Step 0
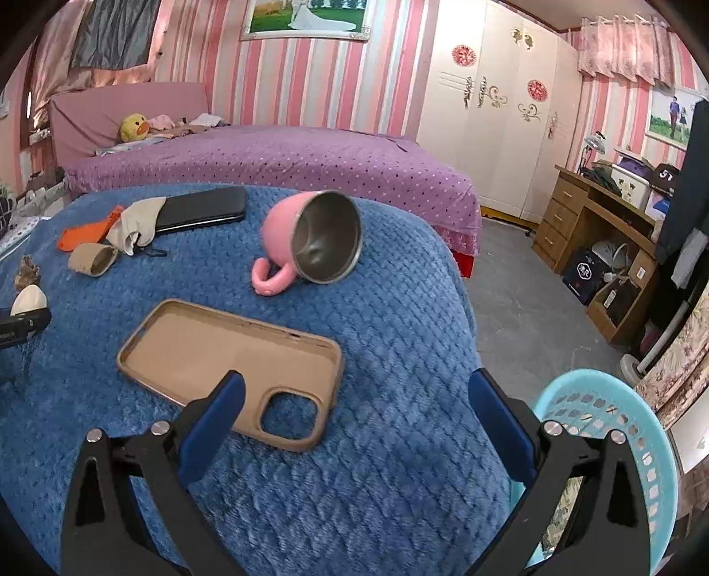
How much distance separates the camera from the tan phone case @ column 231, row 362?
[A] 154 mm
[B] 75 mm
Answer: [A]
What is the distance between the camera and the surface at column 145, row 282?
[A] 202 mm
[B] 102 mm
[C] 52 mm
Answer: [A]
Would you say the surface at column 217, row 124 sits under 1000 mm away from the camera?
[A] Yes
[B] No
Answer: [B]
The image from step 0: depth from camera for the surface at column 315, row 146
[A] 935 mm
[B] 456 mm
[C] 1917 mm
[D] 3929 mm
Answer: [A]
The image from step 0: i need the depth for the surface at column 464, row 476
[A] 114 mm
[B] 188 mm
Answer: [A]
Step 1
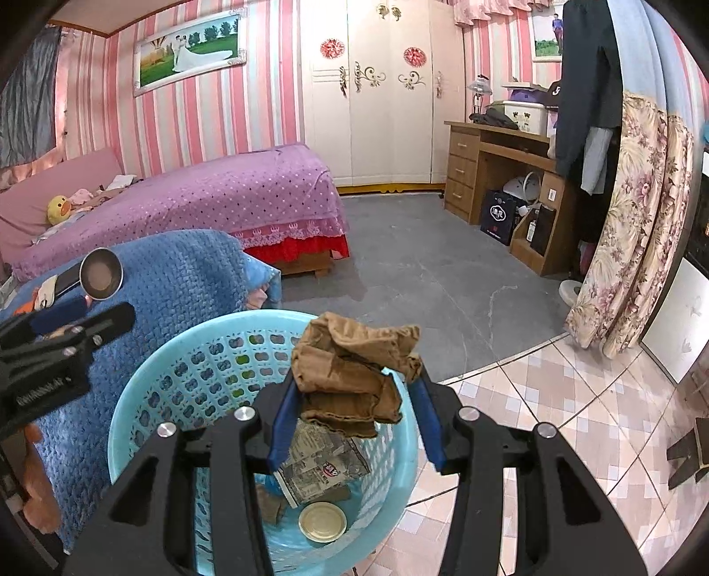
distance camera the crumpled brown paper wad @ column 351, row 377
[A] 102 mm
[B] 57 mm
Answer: [A]
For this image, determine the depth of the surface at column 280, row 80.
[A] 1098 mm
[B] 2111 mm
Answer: [B]
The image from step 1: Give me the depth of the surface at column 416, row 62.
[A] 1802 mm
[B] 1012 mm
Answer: [A]
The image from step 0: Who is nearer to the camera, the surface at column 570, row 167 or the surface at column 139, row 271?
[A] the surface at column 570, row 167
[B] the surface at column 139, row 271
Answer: [B]
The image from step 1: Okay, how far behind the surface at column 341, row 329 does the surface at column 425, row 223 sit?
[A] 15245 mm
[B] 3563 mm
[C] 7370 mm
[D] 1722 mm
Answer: [D]
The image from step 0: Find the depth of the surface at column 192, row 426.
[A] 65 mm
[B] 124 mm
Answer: [A]
